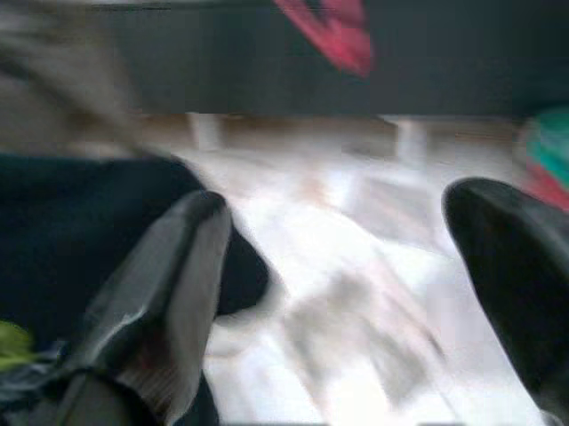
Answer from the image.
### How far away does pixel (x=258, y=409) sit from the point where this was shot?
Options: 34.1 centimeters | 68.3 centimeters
68.3 centimeters

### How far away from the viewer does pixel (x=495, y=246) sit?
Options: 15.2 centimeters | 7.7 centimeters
7.7 centimeters

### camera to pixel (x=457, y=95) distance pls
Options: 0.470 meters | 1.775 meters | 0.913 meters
0.913 meters

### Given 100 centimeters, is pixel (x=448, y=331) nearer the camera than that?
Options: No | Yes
Yes

